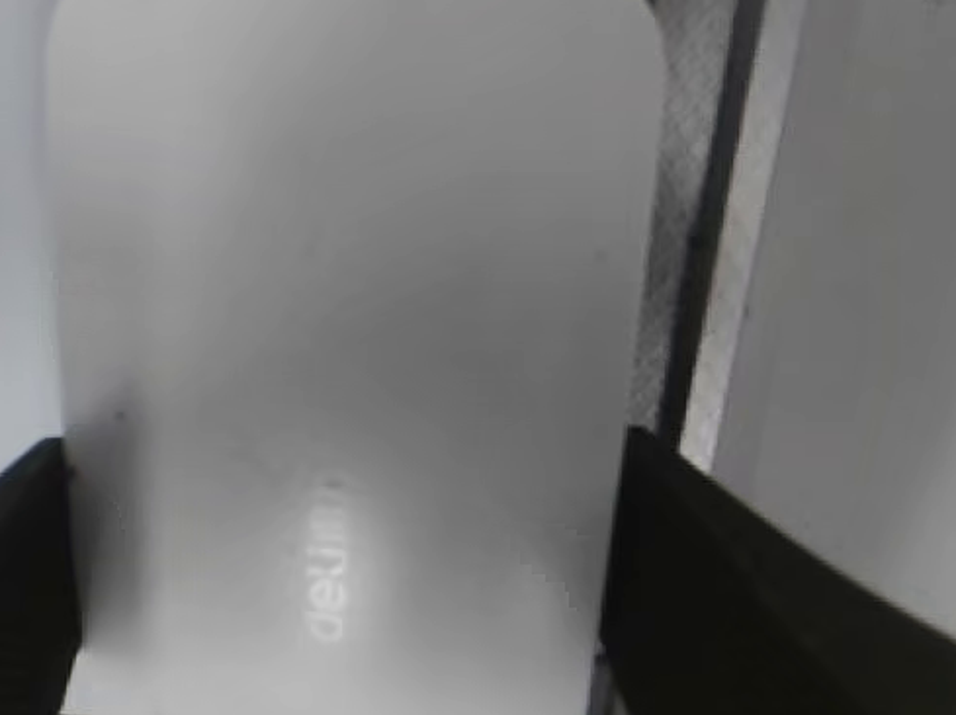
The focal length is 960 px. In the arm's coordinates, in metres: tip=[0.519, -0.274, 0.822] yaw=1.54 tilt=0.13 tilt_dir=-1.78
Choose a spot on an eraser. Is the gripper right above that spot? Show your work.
Eraser: pixel (345, 350)
Spot straight below the gripper: (337, 495)
Gap right in the picture: about 0.002 m
Gap up in the picture: about 0.027 m
Picture right, in the arm's axes = (cos(yaw), sin(yaw)) = (cos(1.54), sin(1.54)) = (0.031, 1.000)
Picture up, in the arm's axes = (-sin(yaw), cos(yaw)) = (-1.000, 0.031)
Move = gap right * picture right + gap up * picture up = 0.002 * (0.031, 1.000) + 0.027 * (-1.000, 0.031) = (-0.027, 0.003) m
New position = tip + move = (0.519, -0.274) + (-0.027, 0.003) = (0.492, -0.271) m
Length of the move = sqrt((-0.027)^2 + 0.003^2) = 0.027 m
Lined up (within 0.02 m)? 0.027 >= 0.02, so no
